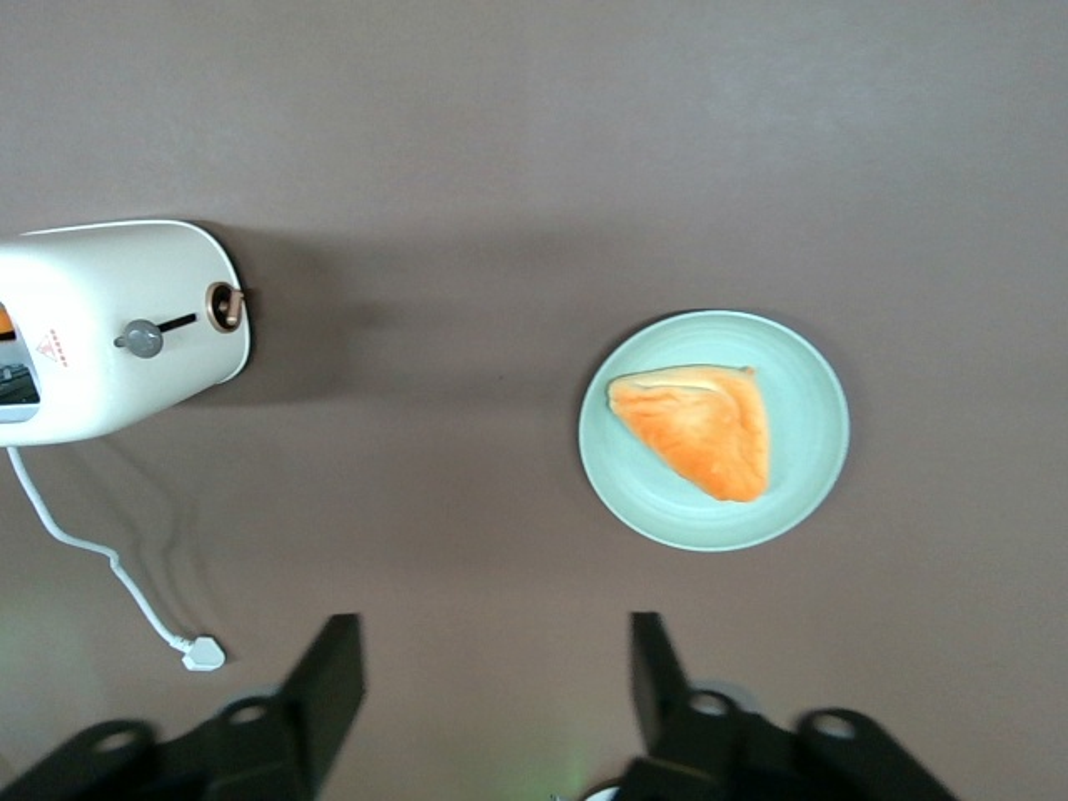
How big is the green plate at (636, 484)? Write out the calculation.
True size ≈ 20.2 cm
Opposite edges: (579, 430), (848, 430)
Size in the image = 848 − 579 = 269 px
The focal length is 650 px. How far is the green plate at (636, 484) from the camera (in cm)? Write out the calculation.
Distance = focal length × true size ÷ size in the image = 650 × 20.2 ÷ 269 = 48.8 cm
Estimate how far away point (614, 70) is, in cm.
43.3
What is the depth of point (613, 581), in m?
0.571
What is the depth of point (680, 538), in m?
0.527
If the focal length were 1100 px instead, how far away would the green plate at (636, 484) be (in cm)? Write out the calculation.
Distance = focal length × true size ÷ size in the image = 1100 × 20.2 ÷ 269 = 82.6 cm
